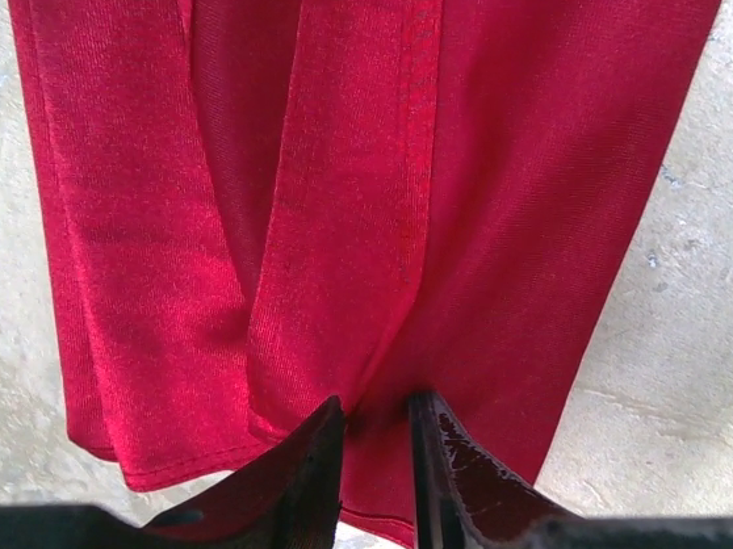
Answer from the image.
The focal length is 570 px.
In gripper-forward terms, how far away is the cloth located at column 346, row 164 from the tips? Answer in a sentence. In the pointing direction, the distance still to close between the jaws and the cloth located at column 346, row 164 is 3.4 cm.
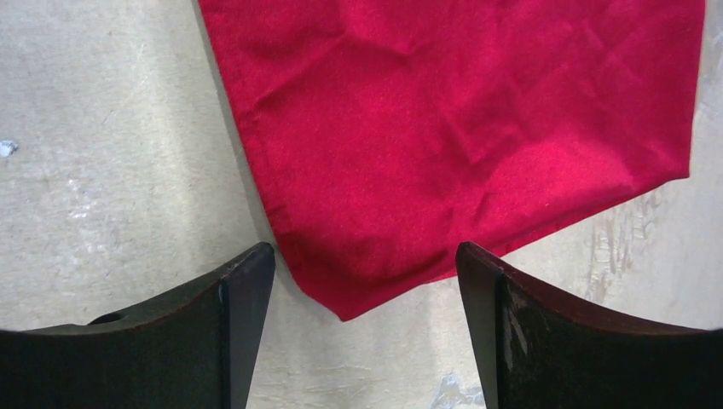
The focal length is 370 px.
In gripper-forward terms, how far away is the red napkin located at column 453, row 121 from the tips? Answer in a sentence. In the pointing direction, the distance still to close between the jaws and the red napkin located at column 453, row 121 is 5.6 cm.
